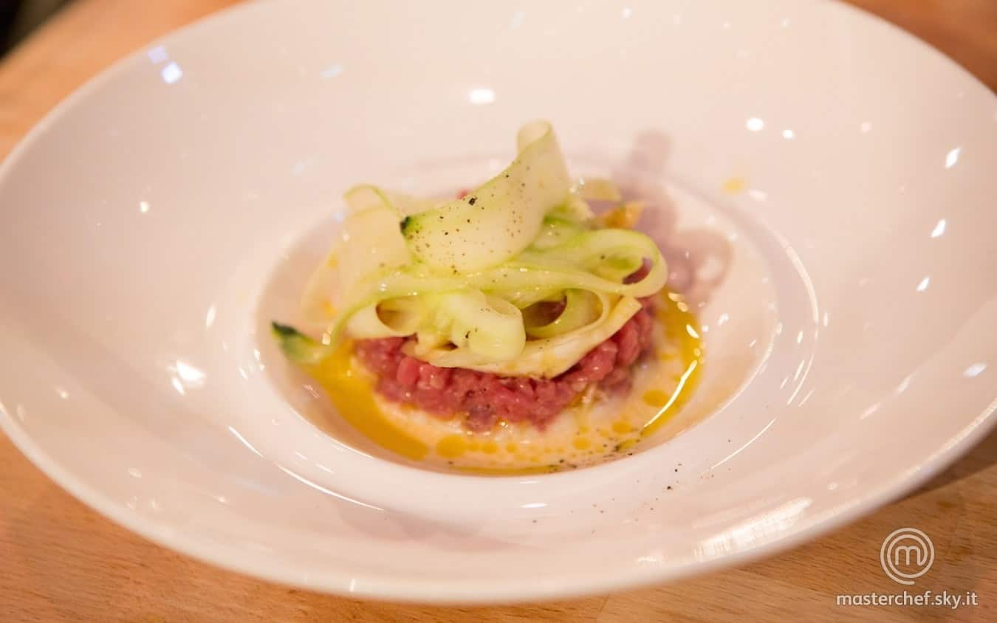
Query: Let me know the length of the raw minced beef at 504,389. (in centimetres) No need to be exact. Tell me briefly.
Result: Estimated 7 centimetres.
Query: I'd like to know the width of the beef tartare at 495,310. (in centimetres) No need to be exact. Tell me briefly.
Result: Looks like 11 centimetres.
Query: Depth to the shaved cucumber at 495,210, please. (in centimetres) No need to be exact. Tell me briefly.
Result: 28 centimetres from the camera.
Query: will need to grip the shaved cucumber at 495,210, how wide is it
(in centimetres) No need to be exact. Tell me briefly.
Result: About 2 centimetres across.
Query: Work out how far the beef tartare at 495,310 is from the camera's viewpoint. (in centimetres) No need to be exact. Answer in a sentence.
Result: I'd estimate 28 centimetres.
